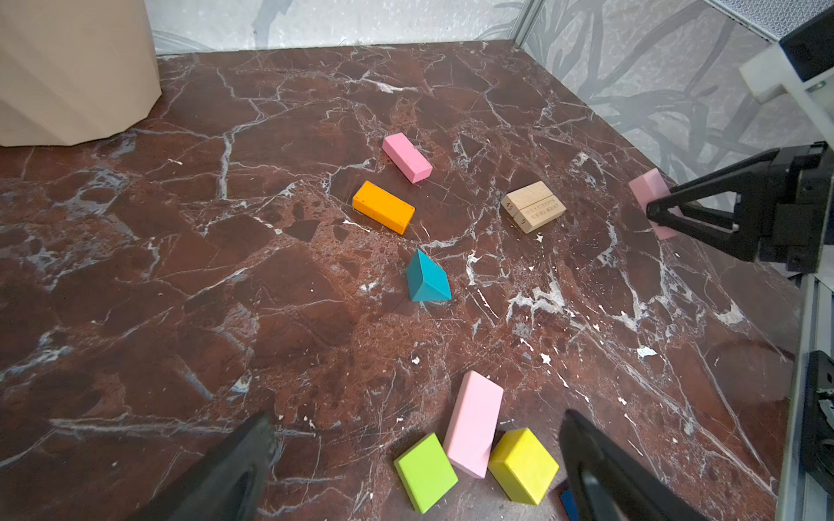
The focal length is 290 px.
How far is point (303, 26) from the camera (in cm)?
43.4
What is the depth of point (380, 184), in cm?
32.6
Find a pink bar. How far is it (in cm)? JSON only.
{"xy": [398, 147], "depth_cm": 34.3}
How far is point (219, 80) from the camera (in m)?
0.33
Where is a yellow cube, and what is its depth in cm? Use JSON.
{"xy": [522, 465], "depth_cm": 19.4}
